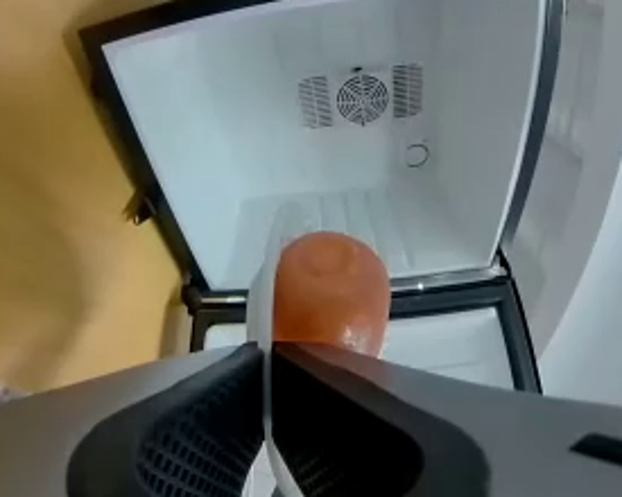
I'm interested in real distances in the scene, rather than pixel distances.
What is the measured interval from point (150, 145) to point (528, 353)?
0.519 meters

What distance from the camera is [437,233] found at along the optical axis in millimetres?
523

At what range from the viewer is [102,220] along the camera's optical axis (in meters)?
0.322

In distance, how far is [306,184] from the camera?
0.622 metres

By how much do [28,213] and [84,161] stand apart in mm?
92

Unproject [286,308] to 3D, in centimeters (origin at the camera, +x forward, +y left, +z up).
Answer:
(12.5, 0.9, -2.2)

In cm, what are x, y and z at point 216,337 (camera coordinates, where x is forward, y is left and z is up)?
(42.3, 11.7, -11.5)

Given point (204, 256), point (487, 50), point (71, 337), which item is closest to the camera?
point (71, 337)

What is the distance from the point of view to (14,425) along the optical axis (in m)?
0.058

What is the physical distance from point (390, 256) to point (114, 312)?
37.4 centimetres

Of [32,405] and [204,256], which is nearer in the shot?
[32,405]

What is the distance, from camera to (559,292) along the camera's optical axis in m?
1.680

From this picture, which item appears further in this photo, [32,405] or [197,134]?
[197,134]

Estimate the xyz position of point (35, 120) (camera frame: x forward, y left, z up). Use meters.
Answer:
(0.220, 0.234, 0.100)

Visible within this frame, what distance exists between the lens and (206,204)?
473 millimetres

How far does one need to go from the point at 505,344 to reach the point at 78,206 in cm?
52.0

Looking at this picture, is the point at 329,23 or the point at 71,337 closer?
the point at 71,337

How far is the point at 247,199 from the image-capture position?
63.2cm

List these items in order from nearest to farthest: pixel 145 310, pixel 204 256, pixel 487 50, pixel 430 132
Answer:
1. pixel 487 50
2. pixel 145 310
3. pixel 204 256
4. pixel 430 132

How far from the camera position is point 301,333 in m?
0.125

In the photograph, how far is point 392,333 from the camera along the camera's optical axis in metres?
0.454

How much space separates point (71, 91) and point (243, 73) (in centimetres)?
26.8

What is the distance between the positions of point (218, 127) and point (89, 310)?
0.353 meters
